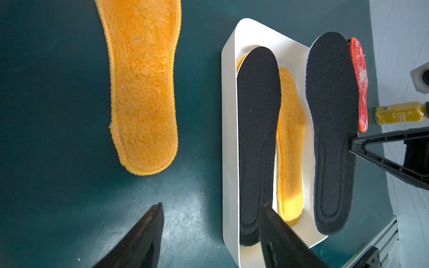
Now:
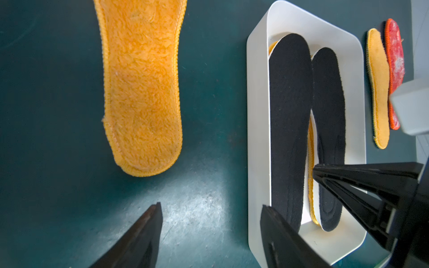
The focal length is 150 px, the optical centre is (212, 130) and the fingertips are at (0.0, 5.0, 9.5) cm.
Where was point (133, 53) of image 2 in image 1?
[136, 69]
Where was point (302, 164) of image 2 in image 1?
[272, 161]
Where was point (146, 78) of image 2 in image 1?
[147, 90]
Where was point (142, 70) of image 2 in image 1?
[144, 83]
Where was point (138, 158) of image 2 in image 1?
[140, 159]
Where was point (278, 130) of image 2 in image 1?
[248, 130]
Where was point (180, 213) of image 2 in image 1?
[176, 209]
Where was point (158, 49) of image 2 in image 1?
[157, 66]
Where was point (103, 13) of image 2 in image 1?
[111, 37]
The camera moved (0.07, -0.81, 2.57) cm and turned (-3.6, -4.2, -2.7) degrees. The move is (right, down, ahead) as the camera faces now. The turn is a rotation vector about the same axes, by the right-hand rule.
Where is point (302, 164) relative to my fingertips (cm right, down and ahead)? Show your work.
Same point in image 1: (272, 161)
Lens distortion: small, but non-square pixels can throw off triangulation
Depth by eye: about 17.8 cm
Right of the camera: about 10.7 cm
Down from the camera: about 3.7 cm
From the fingertips = (right, down, depth) - fingertips = (10.7, 3.7, 17.8) - (0.0, 5.0, 9.5) = (10.7, -1.3, 8.3) cm
Between the fingers? no
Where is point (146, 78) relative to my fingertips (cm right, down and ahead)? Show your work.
Same point in image 1: (147, 90)
Lens distortion: small, but non-square pixels can throw off triangulation
Depth by eye: about 12.3 cm
Right of the camera: about -5.4 cm
Down from the camera: about -4.0 cm
From the fingertips = (right, down, depth) - fingertips = (-5.4, -4.0, 12.3) - (0.0, 5.0, 9.5) = (-5.4, -9.0, 2.8) cm
Between the fingers? no
